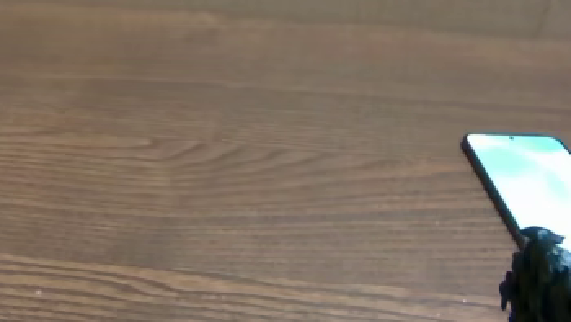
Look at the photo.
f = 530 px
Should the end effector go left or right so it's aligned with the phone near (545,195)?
right

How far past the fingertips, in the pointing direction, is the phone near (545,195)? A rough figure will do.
22 cm

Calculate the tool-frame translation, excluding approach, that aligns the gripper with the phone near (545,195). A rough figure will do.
right 22 cm / down 15 cm

